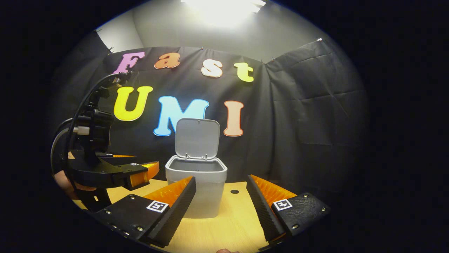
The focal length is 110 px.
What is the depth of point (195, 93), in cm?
75.9
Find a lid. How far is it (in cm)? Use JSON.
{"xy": [196, 137], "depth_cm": 50.2}
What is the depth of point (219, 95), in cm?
81.6
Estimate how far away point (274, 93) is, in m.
0.945
